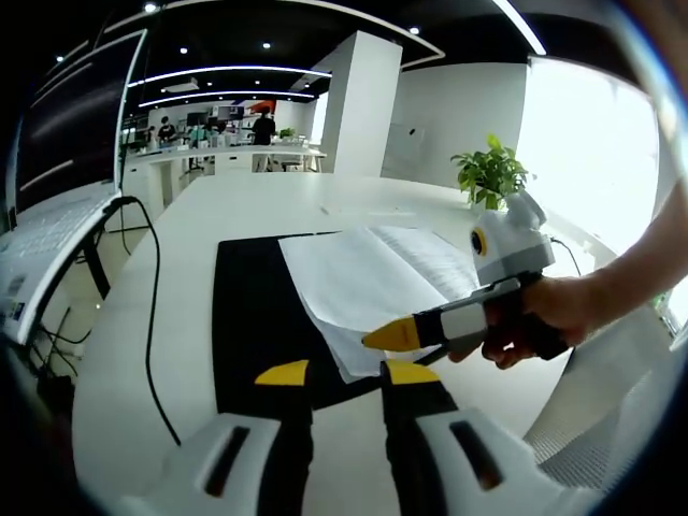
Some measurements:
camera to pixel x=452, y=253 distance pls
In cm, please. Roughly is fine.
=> 44 centimeters from the camera.
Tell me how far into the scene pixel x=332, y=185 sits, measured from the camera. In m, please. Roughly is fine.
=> Its depth is about 0.87 meters.
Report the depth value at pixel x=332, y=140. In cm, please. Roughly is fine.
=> Close to 273 centimeters.
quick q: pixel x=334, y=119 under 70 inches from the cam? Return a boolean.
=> false
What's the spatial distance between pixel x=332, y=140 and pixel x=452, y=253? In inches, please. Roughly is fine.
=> Straight line: 110 inches.
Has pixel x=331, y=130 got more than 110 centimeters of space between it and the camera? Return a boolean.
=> true
